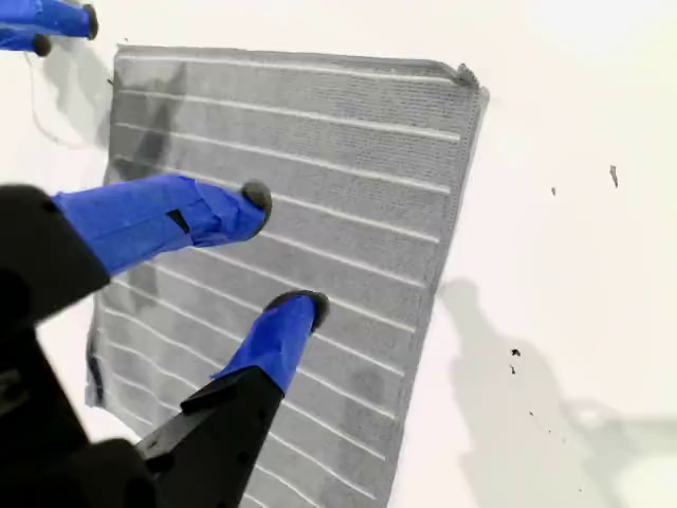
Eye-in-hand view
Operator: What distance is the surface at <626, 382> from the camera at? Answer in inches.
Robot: 7.7 inches
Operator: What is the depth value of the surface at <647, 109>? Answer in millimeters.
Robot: 186 millimeters
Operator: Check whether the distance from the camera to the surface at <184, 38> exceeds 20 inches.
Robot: no
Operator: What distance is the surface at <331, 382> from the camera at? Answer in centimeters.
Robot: 27.3 centimeters
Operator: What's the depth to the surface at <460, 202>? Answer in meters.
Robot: 0.230 meters
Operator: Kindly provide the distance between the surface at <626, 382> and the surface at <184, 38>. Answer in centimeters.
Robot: 32.4 centimeters
